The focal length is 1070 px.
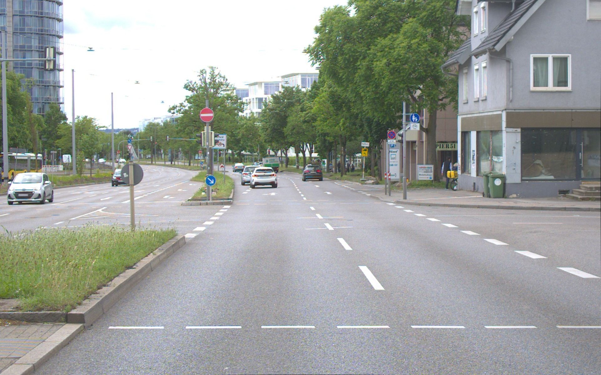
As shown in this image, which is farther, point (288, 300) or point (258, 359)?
point (288, 300)

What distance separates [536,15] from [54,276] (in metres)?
34.7

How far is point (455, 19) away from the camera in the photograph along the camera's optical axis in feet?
193

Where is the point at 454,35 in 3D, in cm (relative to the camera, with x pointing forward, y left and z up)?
(5951, -863, 818)

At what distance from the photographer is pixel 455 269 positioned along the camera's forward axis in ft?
52.7

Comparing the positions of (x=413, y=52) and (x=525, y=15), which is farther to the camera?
(x=413, y=52)

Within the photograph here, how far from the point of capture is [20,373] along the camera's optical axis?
302 inches

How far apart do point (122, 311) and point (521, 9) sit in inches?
1507

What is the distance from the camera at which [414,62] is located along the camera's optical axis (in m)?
58.4

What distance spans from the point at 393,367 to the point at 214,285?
549cm

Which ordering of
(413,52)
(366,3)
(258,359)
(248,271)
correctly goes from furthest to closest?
(366,3), (413,52), (248,271), (258,359)

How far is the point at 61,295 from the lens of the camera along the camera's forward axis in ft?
33.8

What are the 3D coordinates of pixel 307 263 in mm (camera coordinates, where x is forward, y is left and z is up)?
(16705, -140, -1237)

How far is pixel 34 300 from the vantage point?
34.7 ft

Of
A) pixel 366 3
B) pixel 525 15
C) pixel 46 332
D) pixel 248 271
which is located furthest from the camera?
pixel 366 3

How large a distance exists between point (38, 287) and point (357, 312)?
328cm

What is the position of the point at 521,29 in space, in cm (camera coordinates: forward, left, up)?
(4294, -895, 615)

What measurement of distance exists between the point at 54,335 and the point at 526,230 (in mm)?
18274

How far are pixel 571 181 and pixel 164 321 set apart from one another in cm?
3552

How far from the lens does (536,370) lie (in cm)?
816

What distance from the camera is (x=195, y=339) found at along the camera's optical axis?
31.2 ft

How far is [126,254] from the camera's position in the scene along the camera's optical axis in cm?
1465

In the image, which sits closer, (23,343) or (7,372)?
(7,372)
